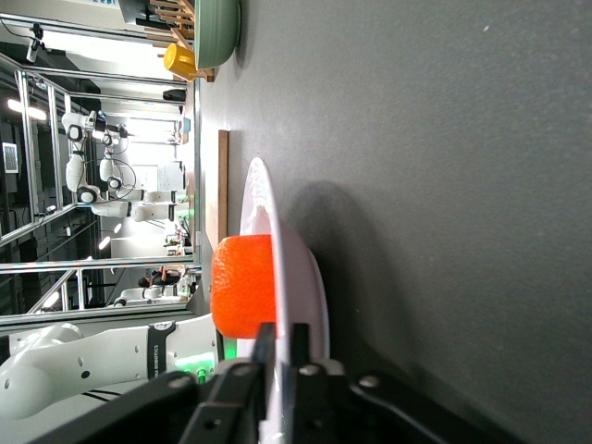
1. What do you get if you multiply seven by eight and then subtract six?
You get fifty.
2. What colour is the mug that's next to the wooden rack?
Yellow
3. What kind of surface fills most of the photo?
A plain dark grey tabletop
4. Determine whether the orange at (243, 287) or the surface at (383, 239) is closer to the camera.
The surface at (383, 239).
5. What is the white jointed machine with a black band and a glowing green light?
It is a robot arm.
